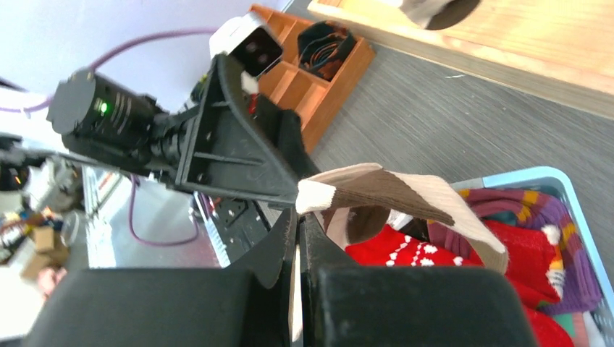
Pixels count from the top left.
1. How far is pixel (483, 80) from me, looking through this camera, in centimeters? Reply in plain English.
Pixel (483, 80) lies at roughly 41.4 cm from the camera.
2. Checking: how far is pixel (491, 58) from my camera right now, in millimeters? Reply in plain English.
Relative to the camera, pixel (491, 58) sits at a depth of 365 mm.
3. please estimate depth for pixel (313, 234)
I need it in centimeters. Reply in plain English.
The estimated depth of pixel (313, 234) from the camera is 10.7 cm.
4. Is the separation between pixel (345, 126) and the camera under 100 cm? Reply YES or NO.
YES
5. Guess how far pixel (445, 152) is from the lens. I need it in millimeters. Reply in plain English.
The range from the camera to pixel (445, 152) is 418 mm.
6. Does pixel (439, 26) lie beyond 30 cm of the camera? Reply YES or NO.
YES
